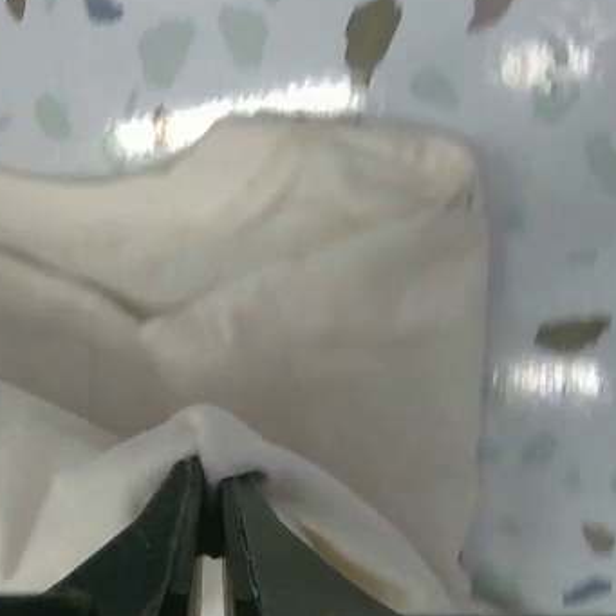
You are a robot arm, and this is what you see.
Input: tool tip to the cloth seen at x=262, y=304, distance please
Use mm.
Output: 95 mm
